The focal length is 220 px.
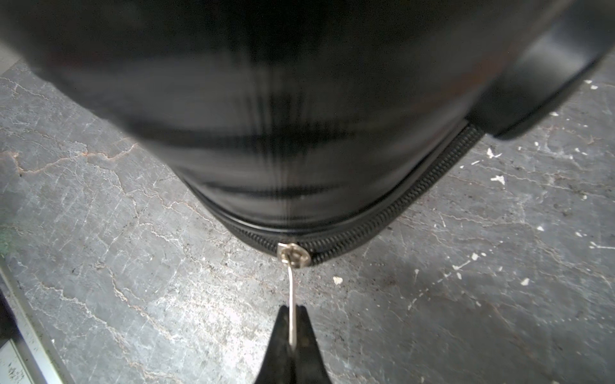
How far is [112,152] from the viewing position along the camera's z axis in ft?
0.810

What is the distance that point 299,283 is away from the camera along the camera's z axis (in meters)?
0.183

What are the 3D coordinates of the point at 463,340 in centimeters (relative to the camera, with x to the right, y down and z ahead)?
(12.4, 10.3, 16.0)

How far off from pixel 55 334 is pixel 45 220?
11.1 centimetres

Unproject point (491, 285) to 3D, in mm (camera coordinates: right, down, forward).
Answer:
(153, 68, 169)

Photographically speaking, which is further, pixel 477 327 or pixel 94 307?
pixel 94 307

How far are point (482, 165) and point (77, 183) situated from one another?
417mm

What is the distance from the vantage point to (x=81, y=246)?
215 mm

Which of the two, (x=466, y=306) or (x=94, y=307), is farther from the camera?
(x=94, y=307)

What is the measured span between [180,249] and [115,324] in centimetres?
7.8

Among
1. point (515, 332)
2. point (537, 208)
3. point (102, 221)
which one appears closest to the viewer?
point (515, 332)

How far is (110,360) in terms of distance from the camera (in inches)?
7.09

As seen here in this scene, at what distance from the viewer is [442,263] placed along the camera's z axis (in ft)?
0.580

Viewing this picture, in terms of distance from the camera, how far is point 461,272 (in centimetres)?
17.3

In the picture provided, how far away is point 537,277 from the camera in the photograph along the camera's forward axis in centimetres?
16.7

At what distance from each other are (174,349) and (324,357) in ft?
0.402

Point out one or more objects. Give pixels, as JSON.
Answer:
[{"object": "zippers", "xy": [382, 222]}]

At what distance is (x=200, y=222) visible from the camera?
20.9 centimetres
